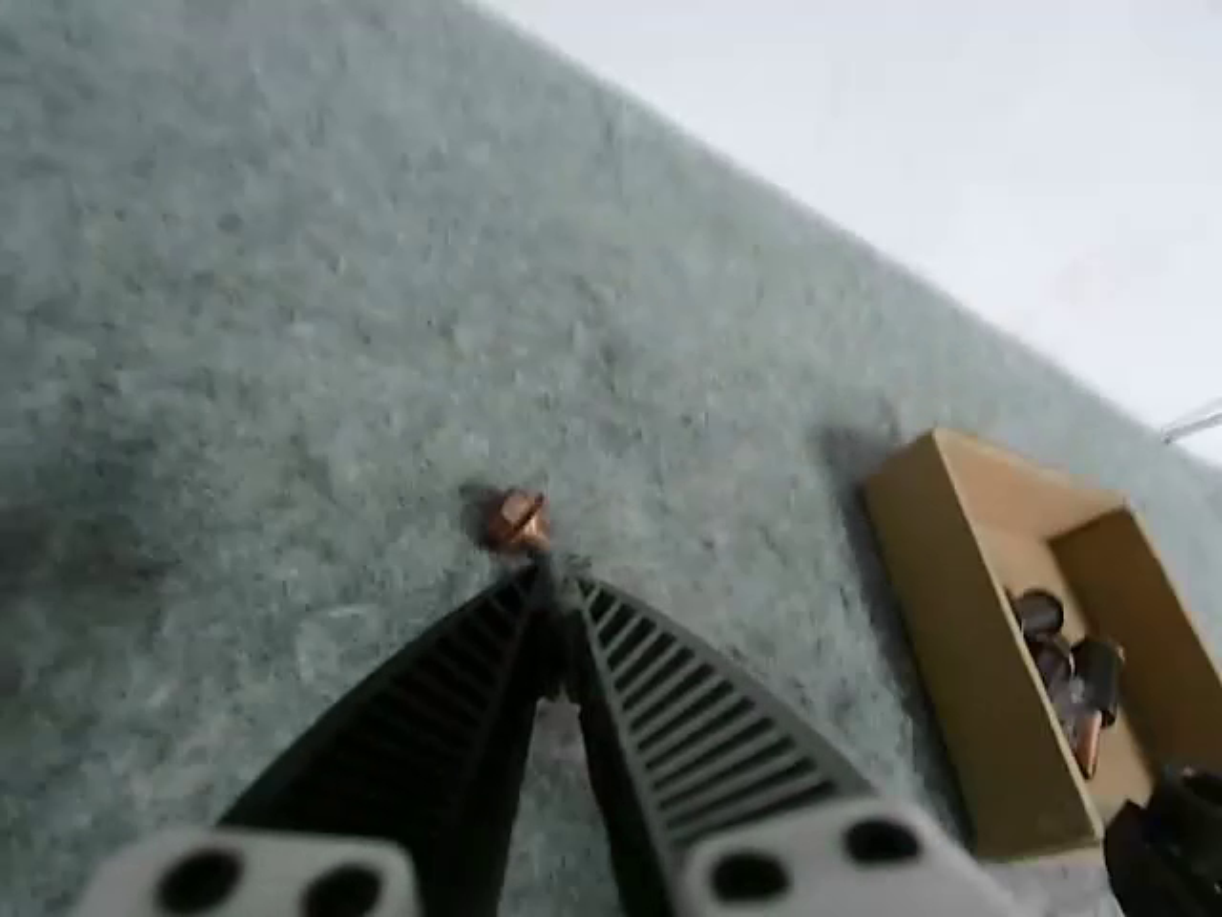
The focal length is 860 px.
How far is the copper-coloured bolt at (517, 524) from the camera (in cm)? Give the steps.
Physical span ≈ 1.6 cm
Opposite edges: (517, 490), (517, 551)
Span in the image = 551 - 490 = 61 px
Distance = focal length × physical span / span in the image = 860 × 1.6 / 61 = 22.6 cm
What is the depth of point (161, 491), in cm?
18.5
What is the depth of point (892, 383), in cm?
41.6
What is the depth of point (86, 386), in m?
0.189
